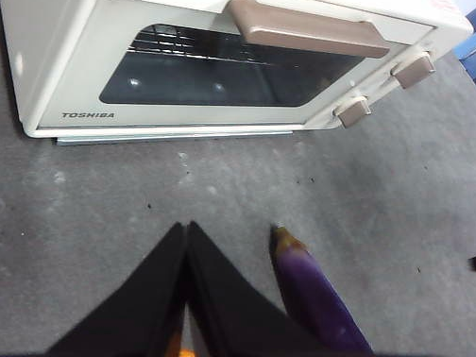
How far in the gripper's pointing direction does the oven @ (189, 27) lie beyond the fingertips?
169 mm ahead.

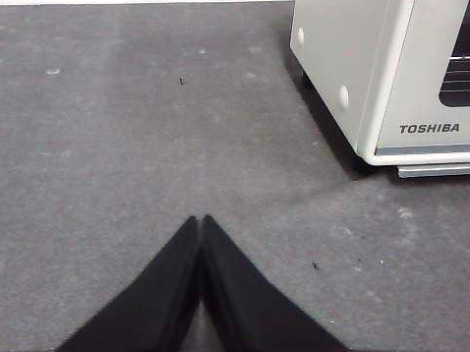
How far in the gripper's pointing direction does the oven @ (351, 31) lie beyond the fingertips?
218 mm ahead.

